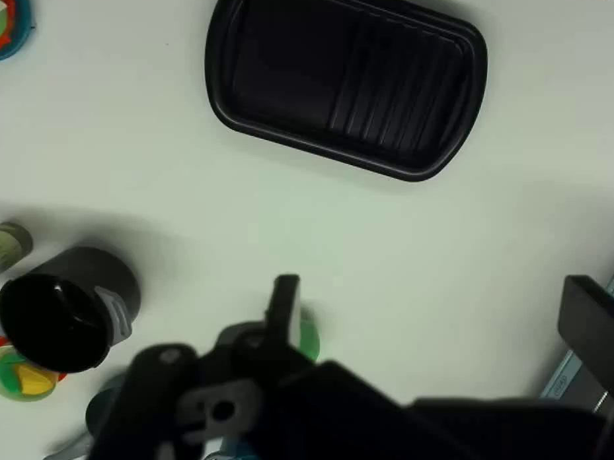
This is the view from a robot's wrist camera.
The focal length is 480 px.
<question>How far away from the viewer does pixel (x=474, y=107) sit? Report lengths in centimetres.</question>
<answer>45.1 cm.</answer>
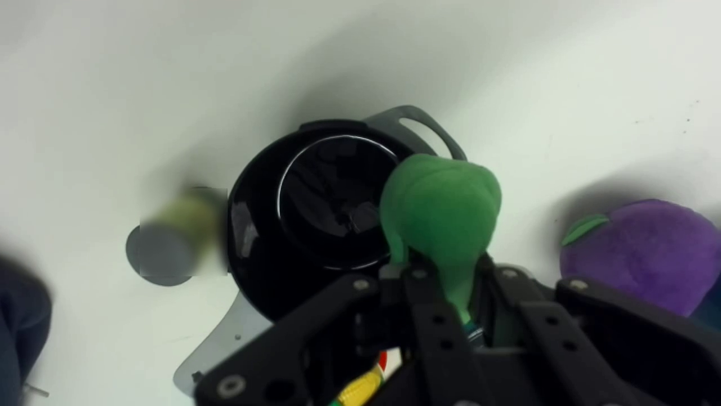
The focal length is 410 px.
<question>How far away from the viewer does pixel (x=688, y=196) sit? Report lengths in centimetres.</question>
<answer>27.1 cm.</answer>
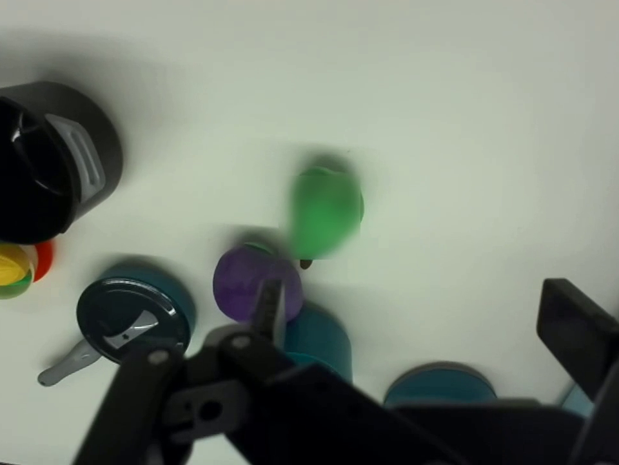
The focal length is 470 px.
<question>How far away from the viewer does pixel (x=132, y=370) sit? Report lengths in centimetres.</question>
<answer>10.4 cm.</answer>
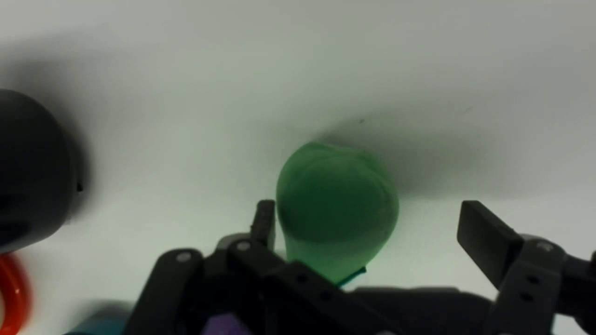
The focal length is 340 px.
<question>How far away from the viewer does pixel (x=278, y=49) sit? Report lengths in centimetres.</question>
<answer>20.4 cm.</answer>
